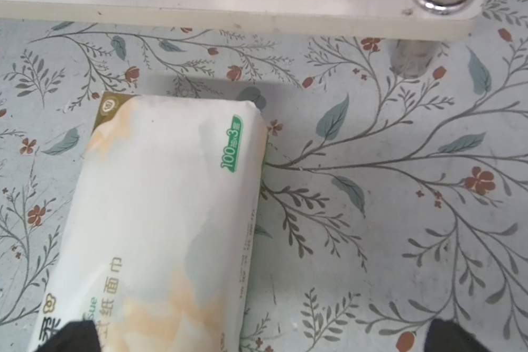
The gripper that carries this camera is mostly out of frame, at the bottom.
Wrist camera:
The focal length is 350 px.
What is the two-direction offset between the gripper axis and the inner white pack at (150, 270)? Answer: left by 2.0 in, down by 1.2 in
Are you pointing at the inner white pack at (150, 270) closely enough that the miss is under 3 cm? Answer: no
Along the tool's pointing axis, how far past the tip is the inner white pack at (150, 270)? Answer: 2.2 in
